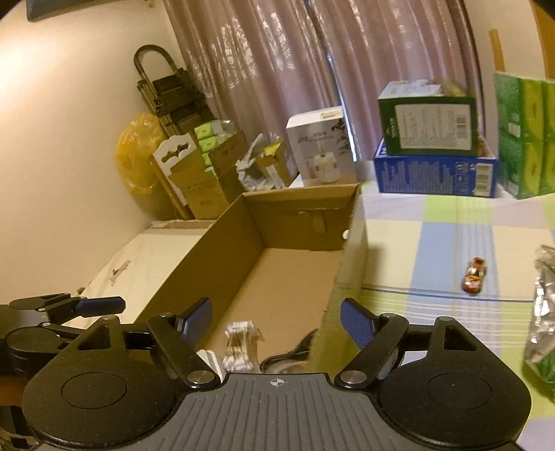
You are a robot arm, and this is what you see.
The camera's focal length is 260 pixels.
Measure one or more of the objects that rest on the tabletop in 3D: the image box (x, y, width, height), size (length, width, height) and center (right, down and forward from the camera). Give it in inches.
- red toy car: [462, 257, 24, 38], [2.4, 1.2, 0.8], [11.4, 2.8, 11.5] in

